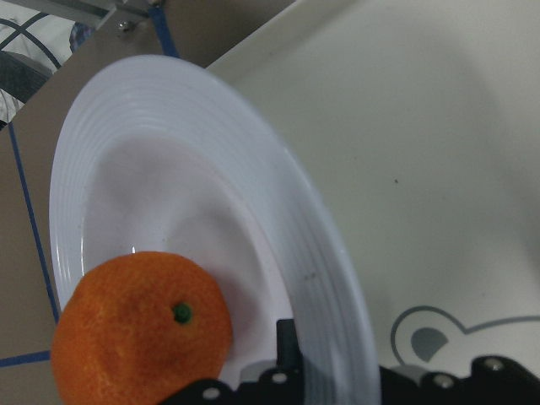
Query: Give the end-effector-frame move to the plate near 170,164, all three parts. No need to be exact.
Result: Left by 5cm; up by 7cm; forward by 1cm
Query: Tell me the sideways distance I'd have to cover to line up with the orange near 143,331. No need to be exact.
Result: Left by 6cm
Query: In the robot's wrist image, does the tool tip move up or down to aim at the orange near 143,331?
Result: Up
